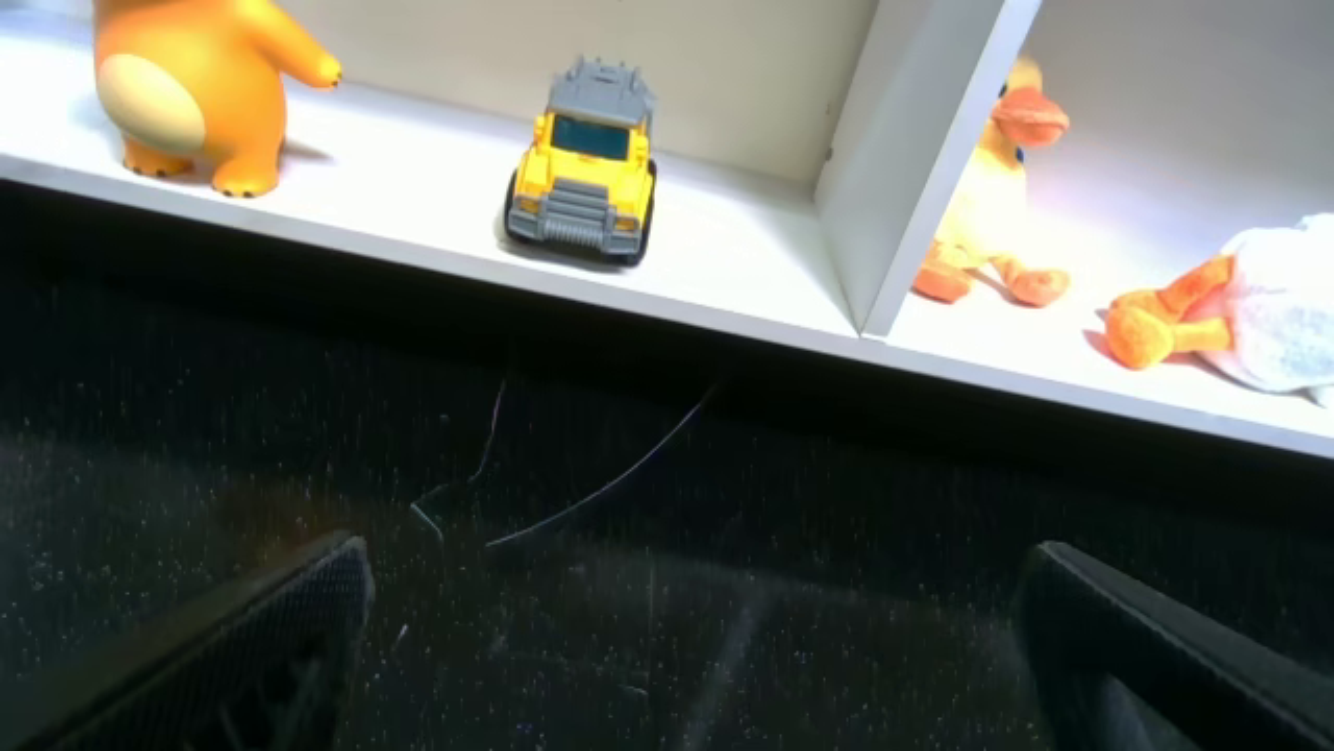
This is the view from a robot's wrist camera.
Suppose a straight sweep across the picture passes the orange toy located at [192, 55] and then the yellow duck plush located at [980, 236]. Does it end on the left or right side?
right

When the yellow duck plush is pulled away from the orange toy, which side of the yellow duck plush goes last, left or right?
left

